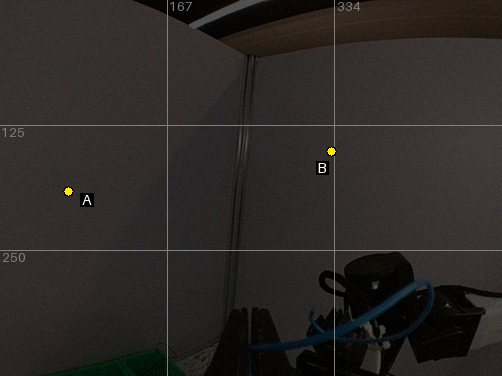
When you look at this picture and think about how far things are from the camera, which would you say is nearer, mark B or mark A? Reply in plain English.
Pretty sure it's mark A.
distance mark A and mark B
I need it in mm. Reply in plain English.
About 605 millimeters, straight-line.
